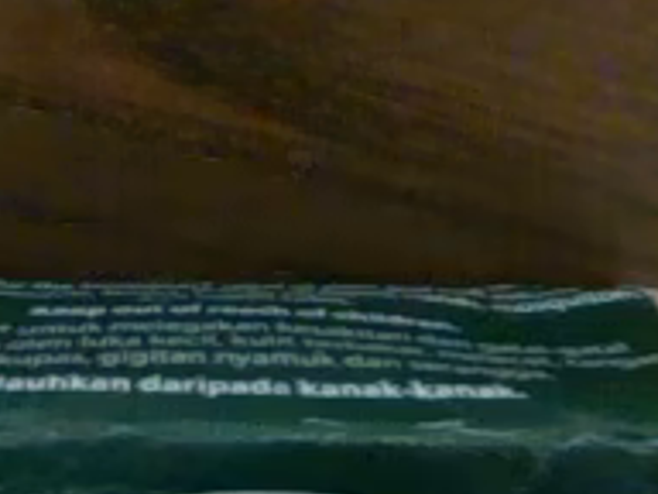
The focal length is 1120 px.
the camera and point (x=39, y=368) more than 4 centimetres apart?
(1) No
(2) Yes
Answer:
2
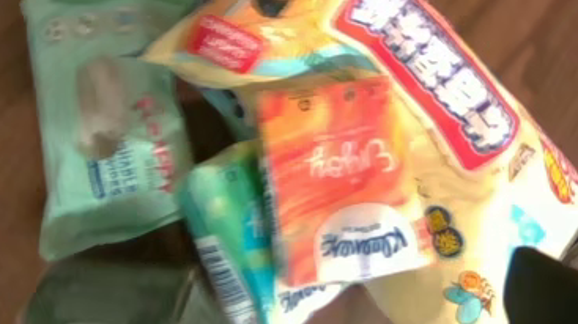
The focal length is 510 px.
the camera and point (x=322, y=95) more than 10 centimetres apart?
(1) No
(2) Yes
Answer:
2
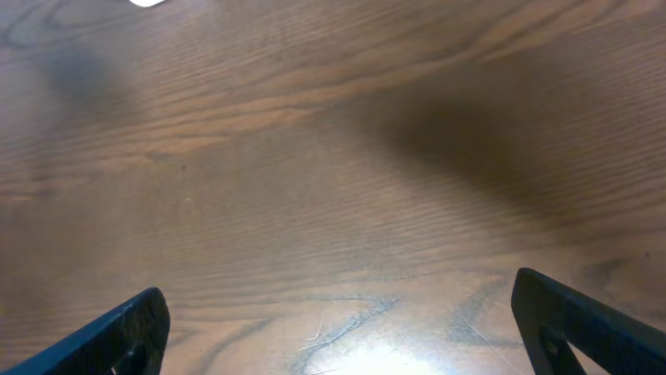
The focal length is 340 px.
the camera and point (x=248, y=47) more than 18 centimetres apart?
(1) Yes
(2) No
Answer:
1
